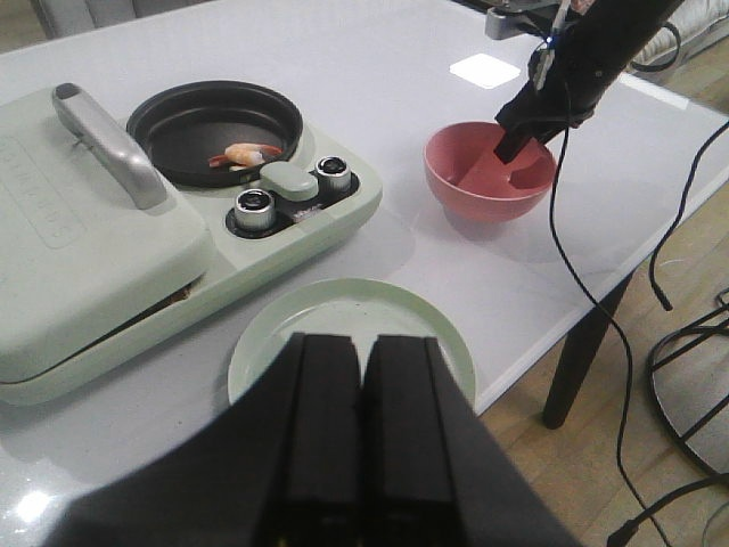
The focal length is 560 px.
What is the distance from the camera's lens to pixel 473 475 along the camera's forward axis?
71 mm

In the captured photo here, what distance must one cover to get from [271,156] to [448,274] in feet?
0.665

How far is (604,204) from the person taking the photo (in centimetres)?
61.8

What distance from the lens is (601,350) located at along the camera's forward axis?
147.1 centimetres

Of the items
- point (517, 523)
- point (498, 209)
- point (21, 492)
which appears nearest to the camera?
point (517, 523)

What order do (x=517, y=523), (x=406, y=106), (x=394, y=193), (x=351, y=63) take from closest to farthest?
(x=517, y=523), (x=394, y=193), (x=406, y=106), (x=351, y=63)

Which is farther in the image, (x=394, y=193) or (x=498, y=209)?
(x=394, y=193)

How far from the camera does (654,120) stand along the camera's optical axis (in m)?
0.757

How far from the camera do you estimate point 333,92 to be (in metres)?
0.766

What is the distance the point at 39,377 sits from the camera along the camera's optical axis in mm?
359

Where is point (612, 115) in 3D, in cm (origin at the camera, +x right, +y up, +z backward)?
(33.3, 17.8, -75.8)

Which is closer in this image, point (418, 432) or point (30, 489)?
point (418, 432)

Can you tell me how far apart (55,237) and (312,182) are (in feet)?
0.615

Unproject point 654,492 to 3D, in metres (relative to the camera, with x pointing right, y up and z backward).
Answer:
(0.618, -0.523, -1.205)

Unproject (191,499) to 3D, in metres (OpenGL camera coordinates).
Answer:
(-0.019, -0.028, -0.062)

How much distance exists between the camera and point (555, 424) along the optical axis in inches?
50.37

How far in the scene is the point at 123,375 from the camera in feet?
1.412

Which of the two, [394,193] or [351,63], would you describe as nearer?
[394,193]

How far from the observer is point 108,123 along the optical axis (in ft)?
1.342

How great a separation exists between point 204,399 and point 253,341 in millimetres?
55

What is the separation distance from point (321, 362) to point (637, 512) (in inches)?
52.24

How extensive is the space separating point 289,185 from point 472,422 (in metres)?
0.379

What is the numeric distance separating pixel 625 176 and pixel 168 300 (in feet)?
1.737
